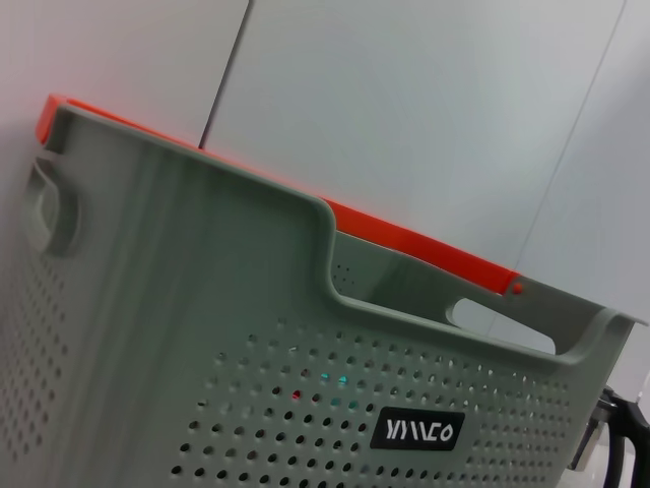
Q: Is the separation between the spot at pixel (175, 66) and the camera under 10 in? Return a boolean.
A: false
Q: How much distance separates the camera from the spot at pixel (144, 369)? Round it.
A: 10 in
Q: What distance separates the spot at pixel (544, 138) from the spot at pixel (144, 369)? Round it.
A: 23 in
